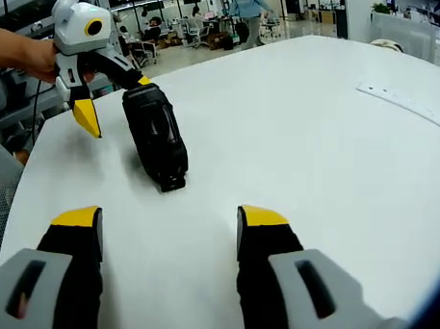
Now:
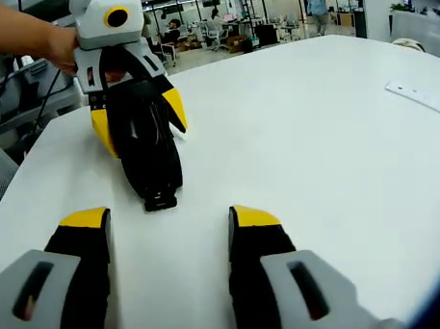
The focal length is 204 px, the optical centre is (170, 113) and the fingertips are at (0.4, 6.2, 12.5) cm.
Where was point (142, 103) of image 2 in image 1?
[147, 107]
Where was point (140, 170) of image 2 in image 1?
[154, 162]
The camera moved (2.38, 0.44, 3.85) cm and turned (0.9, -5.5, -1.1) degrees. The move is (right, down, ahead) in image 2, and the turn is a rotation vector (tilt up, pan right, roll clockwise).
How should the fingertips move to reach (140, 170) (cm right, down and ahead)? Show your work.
In image 1: (154, 162)
Lens distortion: small
Without the rotation = (154, 162) rotated by (-0.9, 5.5, 1.1) degrees = (173, 165)
Shift in x = 173 - 140 = 33 px
Pixels from centre = 173 - 170 = 3 px
Depth = (focal length * move right - pixels from centre * move ahead) / shift = (204 * 2.38 - 3 * 3.85) / 33 = (485.52 - 11.55) / 33 = 473.97 / 33 = 14.4 cm
Right of the camera ≈ -2.2 cm
Down from the camera ≈ 4.2 cm
From the fingertips = (right, down, depth) - fingertips = (-2.2, 4.2, 14.4) - (0.4, 6.2, 12.5) = (-2.6, -2.0, 1.9) cm
Would closing now pinch that exact spot? no
